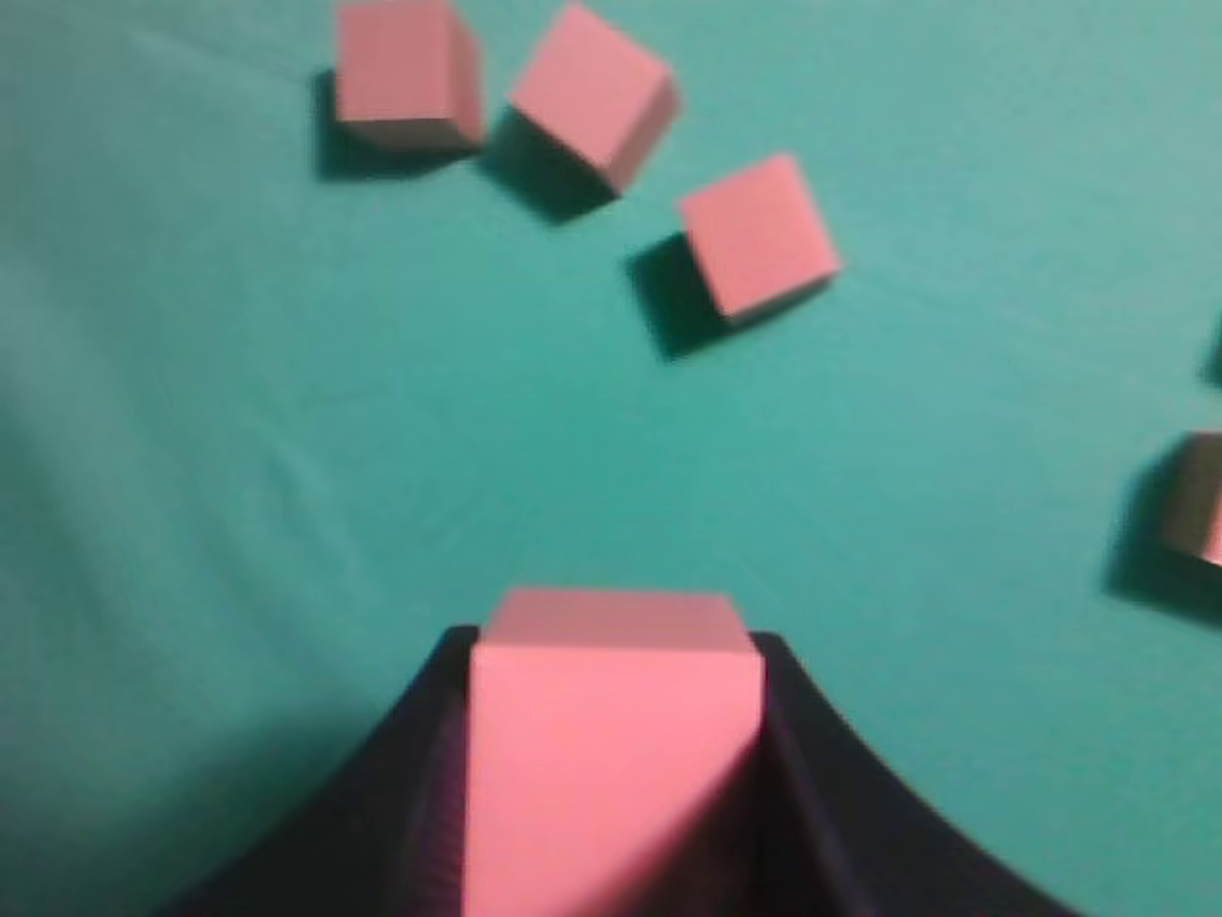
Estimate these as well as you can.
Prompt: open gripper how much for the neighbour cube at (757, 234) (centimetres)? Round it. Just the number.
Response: 3

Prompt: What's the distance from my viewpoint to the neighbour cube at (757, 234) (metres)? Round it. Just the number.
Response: 0.23

